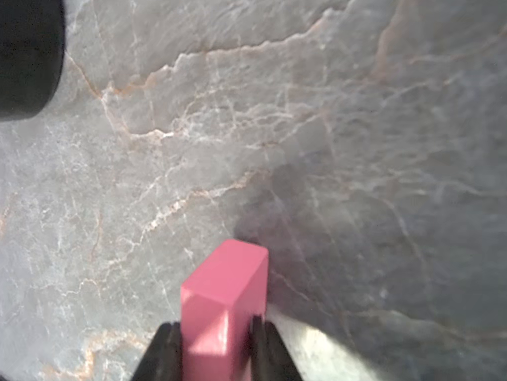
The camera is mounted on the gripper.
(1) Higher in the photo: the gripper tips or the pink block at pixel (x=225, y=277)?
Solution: the pink block at pixel (x=225, y=277)
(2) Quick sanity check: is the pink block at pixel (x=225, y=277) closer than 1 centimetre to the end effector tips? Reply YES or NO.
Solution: NO
